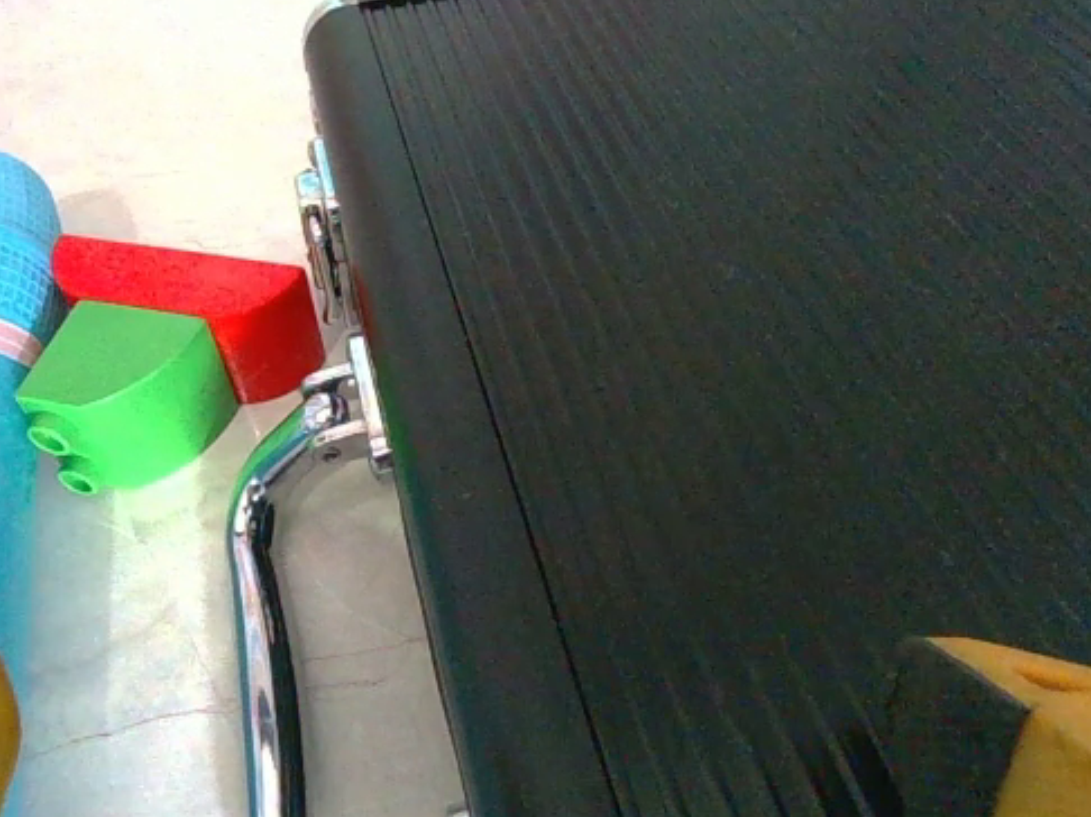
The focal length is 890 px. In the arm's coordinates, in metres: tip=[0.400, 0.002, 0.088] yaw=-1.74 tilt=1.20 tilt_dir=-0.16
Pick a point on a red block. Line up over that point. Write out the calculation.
Red block: at (257, 304)
Going straight down, the gripper lands at: (457, 741)
Error right in the image ≈ -0.043 m
Error up in the image ≈ 0.105 m
Image right, in the arm's axes = (cos(yaw), sin(yaw)) = (cos(-1.74), sin(-1.74)) = (-0.168, -0.986)
Image up, in the arm's axes = (-sin(yaw), cos(yaw)) = (0.986, -0.168)
Move = error right * image right + error up * image up = -0.043 * (-0.168, -0.986) + 0.105 * (0.986, -0.168) = (0.111, 0.025) m
Goal = tip + move = (0.400, 0.002) + (0.111, 0.025) = (0.511, 0.027) m
Length of the move = sqrt(0.111^2 + 0.025^2) = 0.114 m
Already lined up (within 0.02 m)? 0.114 >= 0.02, so no
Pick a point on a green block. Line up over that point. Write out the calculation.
Green block: at (126, 393)
Going straight down, the gripper lands at: (457, 741)
Error right in the image ≈ -0.068 m
Error up in the image ≈ 0.083 m
Image right, in the arm's axes = (cos(yaw), sin(yaw)) = (cos(-1.74), sin(-1.74)) = (-0.168, -0.986)
Image up, in the arm's axes = (-sin(yaw), cos(yaw)) = (0.986, -0.168)
Move = error right * image right + error up * image up = -0.068 * (-0.168, -0.986) + 0.083 * (0.986, -0.168) = (0.093, 0.053) m
Goal = tip + move = (0.400, 0.002) + (0.093, 0.053) = (0.493, 0.055) m
Length of the move = sqrt(0.093^2 + 0.053^2) = 0.107 m
Already lined up (within 0.02 m)? 0.107 >= 0.02, so no
